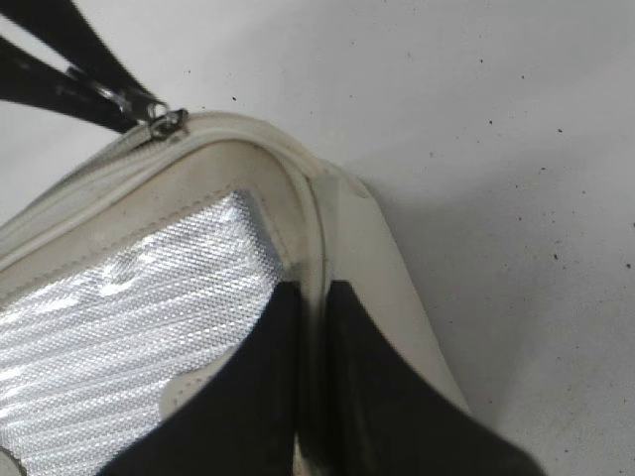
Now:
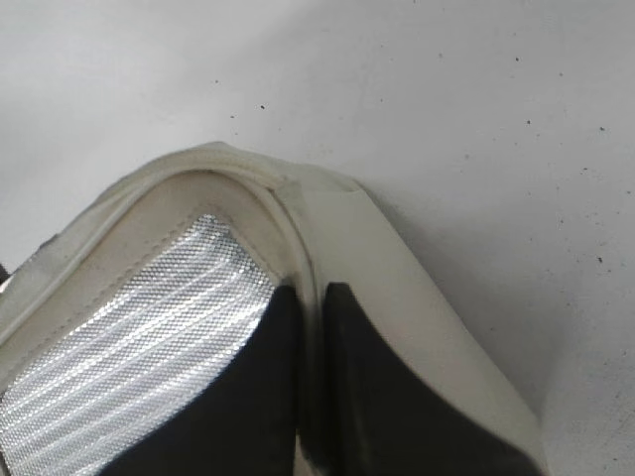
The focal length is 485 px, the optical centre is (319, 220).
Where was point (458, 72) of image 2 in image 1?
[426, 72]
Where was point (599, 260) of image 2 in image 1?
[555, 257]
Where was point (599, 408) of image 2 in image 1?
[551, 401]
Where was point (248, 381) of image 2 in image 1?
on the gripper
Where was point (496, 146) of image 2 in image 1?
[460, 144]
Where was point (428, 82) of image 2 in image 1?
[396, 80]
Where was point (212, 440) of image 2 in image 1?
on the gripper
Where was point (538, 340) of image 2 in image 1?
[494, 334]
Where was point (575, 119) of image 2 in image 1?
[535, 120]
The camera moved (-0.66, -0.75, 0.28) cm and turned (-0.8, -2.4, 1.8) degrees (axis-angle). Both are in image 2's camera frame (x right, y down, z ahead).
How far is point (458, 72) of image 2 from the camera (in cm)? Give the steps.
Match in image 1: (426, 72)
Lens distortion: small
Corrected for the turn = (426, 72) rotated by (0.8, 2.4, -1.8) degrees = (443, 59)
Shift in x = 443 - 458 = -15 px
Pixels from centre = 443 - 319 = 124 px
Depth = (focal length * move right - pixels from centre * move ahead) / shift = (485 * (-0.66) - 124 * 0.28) / (-15) = (-320.1 - 34.72) / (-15) = -354.82 / (-15) = 23.7 cm
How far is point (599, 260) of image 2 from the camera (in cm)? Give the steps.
Match in image 1: (555, 257)
Lens distortion: small
Corrected for the turn = (555, 257) rotated by (0.8, 2.4, -1.8) degrees = (581, 243)
Shift in x = 581 - 599 = -18 px
Pixels from centre = 581 - 319 = 262 px
Depth = (focal length * move right - pixels from centre * move ahead) / shift = (485 * (-0.66) - 262 * 0.28) / (-18) = (-320.1 - 73.36) / (-18) = -393.46 / (-18) = 21.9 cm
